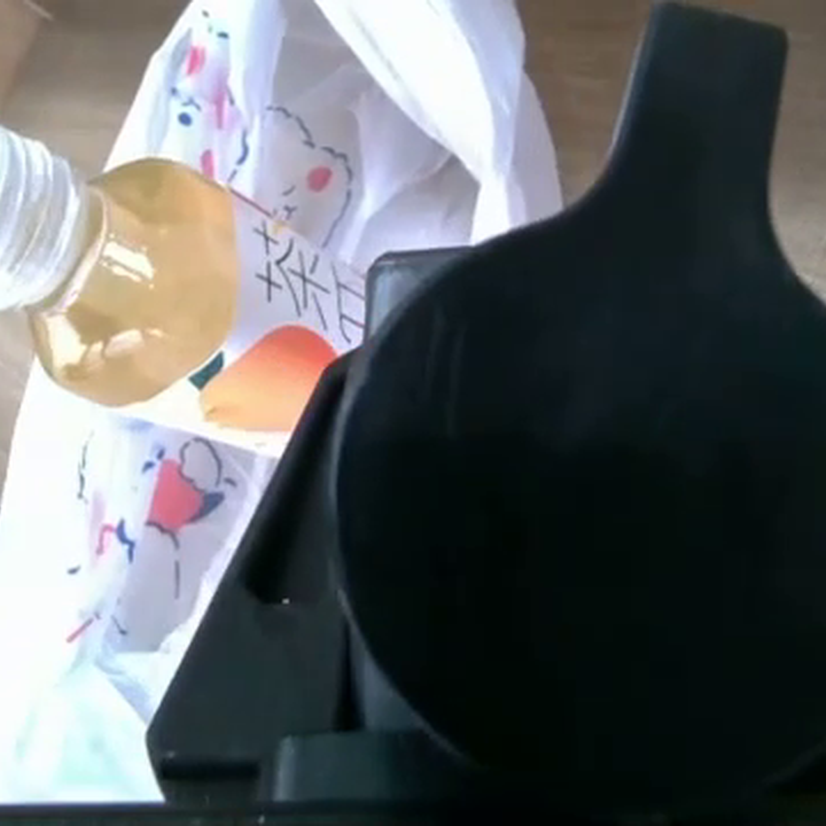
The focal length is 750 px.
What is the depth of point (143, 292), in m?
0.188
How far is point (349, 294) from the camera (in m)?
0.235
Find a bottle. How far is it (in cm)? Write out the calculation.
Location: (191, 310)
Edge pixels: (71, 388), (190, 170)
Size in pixels = √((190 − 71)² + (388 − 170)²) = 248 px
Real size ≈ 6.5 cm
Distance = focal length × real size / size in pixels = 750 × 6.5 / 248 = 19.7 cm
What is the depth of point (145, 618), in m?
0.337
